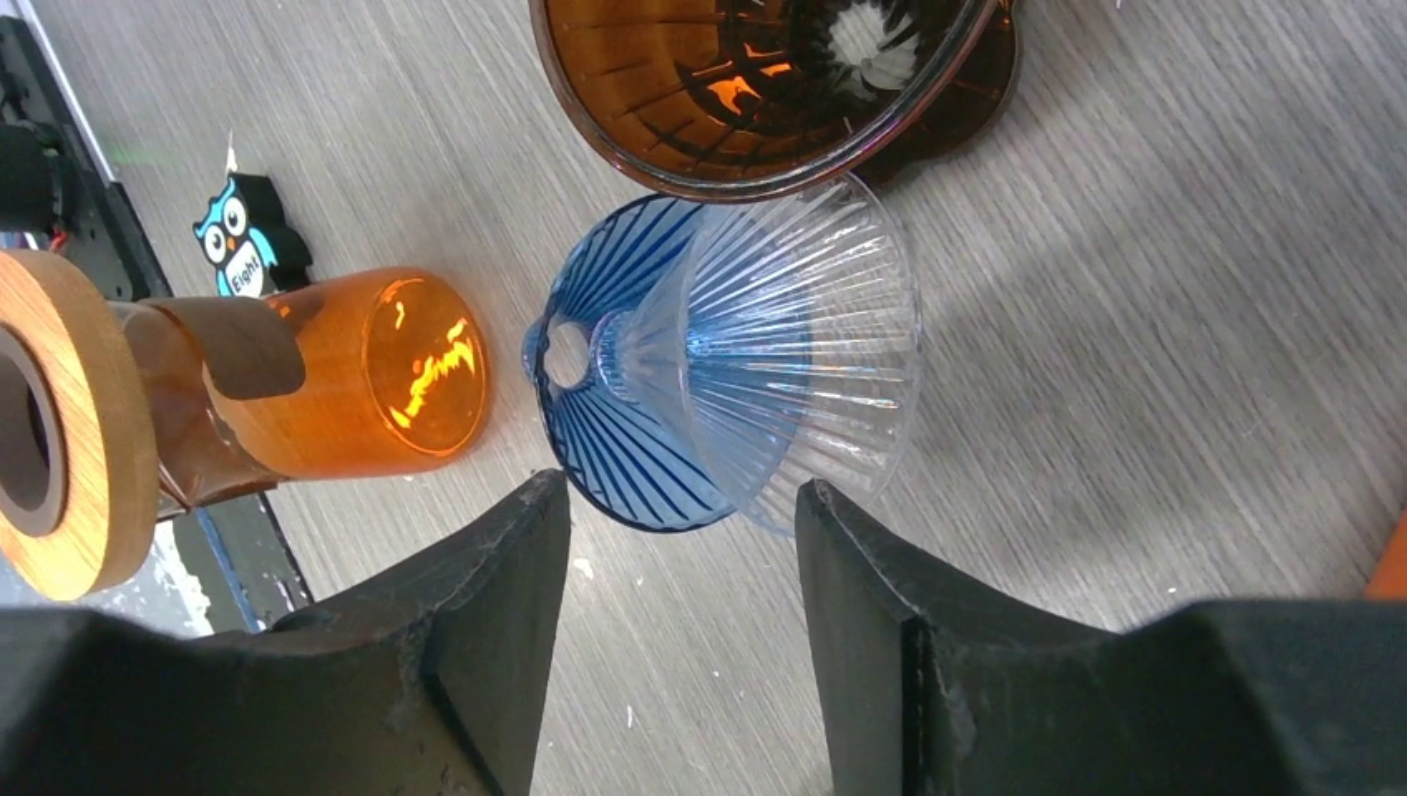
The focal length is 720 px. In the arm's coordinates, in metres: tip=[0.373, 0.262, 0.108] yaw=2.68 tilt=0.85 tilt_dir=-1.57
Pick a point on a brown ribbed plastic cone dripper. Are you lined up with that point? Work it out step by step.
Brown ribbed plastic cone dripper: at (735, 98)
Where the gripper would land if lowered straight down: (814, 429)
Error right in the image ≈ -0.012 m
Error up in the image ≈ 0.093 m
Image right, in the arm's axes = (cos(yaw), sin(yaw)) = (cos(2.68), sin(2.68)) = (-0.895, 0.445)
Image up, in the arm's axes = (-sin(yaw), cos(yaw)) = (-0.445, -0.895)
Move = error right · image right + error up · image up = -0.012 · (-0.895, 0.445) + 0.093 · (-0.445, -0.895) = (-0.031, -0.089) m
Target = tip + move = (0.373, 0.262) + (-0.031, -0.089) = (0.342, 0.173) m
Length of the move = √((-0.031)² + (-0.089)²) = 0.094 m
Lined up (within 0.02 m)? 0.094 ≥ 0.02, so no
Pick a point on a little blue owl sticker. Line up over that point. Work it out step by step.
Little blue owl sticker: at (256, 249)
Where the gripper would land if lowered straight down: (814, 429)
Error right in the image ≈ -0.271 m
Error up in the image ≈ 0.067 m
Image right, in the arm's axes = (cos(yaw), sin(yaw)) = (cos(2.68), sin(2.68)) = (-0.895, 0.445)
Image up, in the arm's axes = (-sin(yaw), cos(yaw)) = (-0.445, -0.895)
Move = error right · image right + error up · image up = -0.271 · (-0.895, 0.445) + 0.067 · (-0.445, -0.895) = (0.213, -0.181) m
Target = tip + move = (0.373, 0.262) + (0.213, -0.181) = (0.586, 0.081) m
Length of the move = √(0.213² + (-0.181)²) = 0.280 m
Lined up to begin with (within 0.02 m)? 0.280 ≥ 0.02, so no
